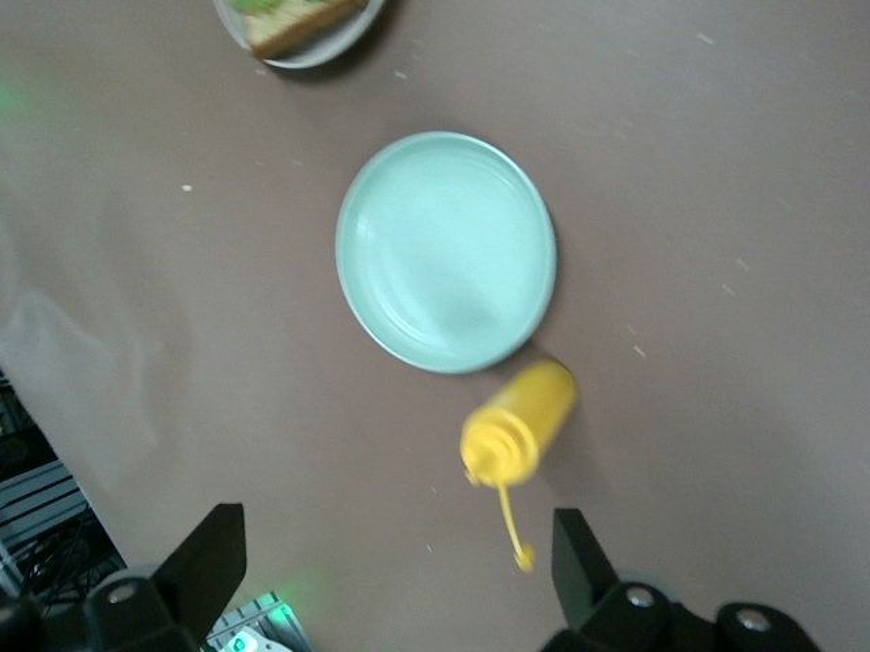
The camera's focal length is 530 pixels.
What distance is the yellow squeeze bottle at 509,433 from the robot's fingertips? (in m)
0.162 m
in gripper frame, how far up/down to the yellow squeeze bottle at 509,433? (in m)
Down: 0.022 m
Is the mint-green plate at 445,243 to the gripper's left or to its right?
Right
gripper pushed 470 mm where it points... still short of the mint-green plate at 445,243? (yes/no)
No
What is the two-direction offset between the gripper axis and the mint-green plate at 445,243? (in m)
Right: 0.020 m / up: 0.098 m
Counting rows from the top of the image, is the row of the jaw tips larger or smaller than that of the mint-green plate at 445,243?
Larger
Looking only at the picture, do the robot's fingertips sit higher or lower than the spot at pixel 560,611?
Higher
